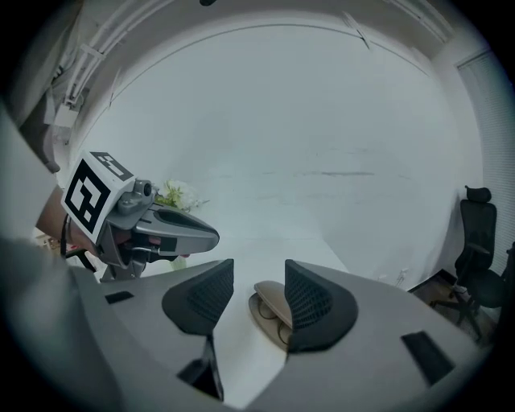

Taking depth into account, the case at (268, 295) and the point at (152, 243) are 20.5 cm apart.
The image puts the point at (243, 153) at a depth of 50.9 cm.
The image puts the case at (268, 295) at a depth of 19.1 cm.
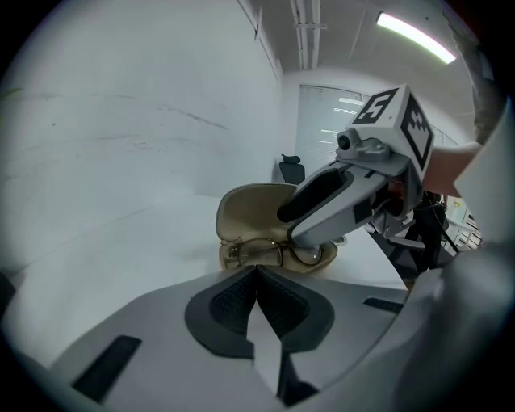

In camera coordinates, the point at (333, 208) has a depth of 8.3 cm.
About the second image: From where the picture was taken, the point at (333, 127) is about 157.6 cm away.
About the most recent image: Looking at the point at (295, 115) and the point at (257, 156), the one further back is the point at (295, 115).
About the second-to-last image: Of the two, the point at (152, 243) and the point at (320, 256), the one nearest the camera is the point at (152, 243).
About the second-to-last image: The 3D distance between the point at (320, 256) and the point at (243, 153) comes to 52.6 cm.
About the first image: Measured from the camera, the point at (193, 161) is 54.5 cm away.
